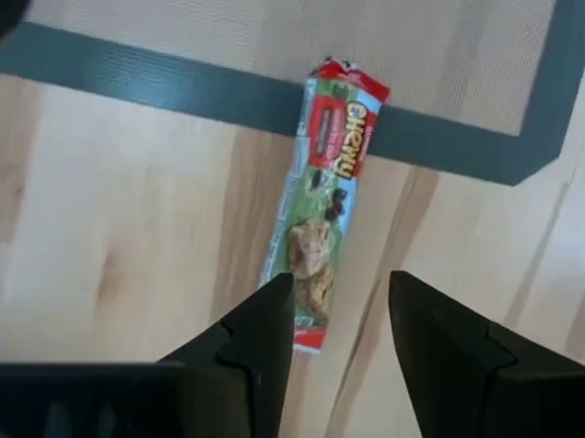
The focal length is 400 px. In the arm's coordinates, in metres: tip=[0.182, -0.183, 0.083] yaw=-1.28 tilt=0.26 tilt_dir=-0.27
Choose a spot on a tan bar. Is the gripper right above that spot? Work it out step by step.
Tan bar: pixel (327, 201)
Spot straight below the gripper: (306, 240)
Error right in the picture ≈ 0.011 m
Error up in the picture ≈ 0.019 m
Picture right, in the arm's axes = (cos(yaw), sin(yaw)) = (cos(-1.28), sin(-1.28)) = (0.287, -0.958)
Picture up, in the arm's axes = (-sin(yaw), cos(yaw)) = (0.958, 0.287)
Move = error right × picture right + error up × picture up = 0.011 × (0.287, -0.958) + 0.019 × (0.958, 0.287) = (0.021, -0.005) m
New position = tip + move = (0.182, -0.183) + (0.021, -0.005) = (0.203, -0.188) m
Length of the move = √(0.021² + (-0.005)²) = 0.022 m
Lined up (within 0.02 m)? 0.022 ≥ 0.02, so no
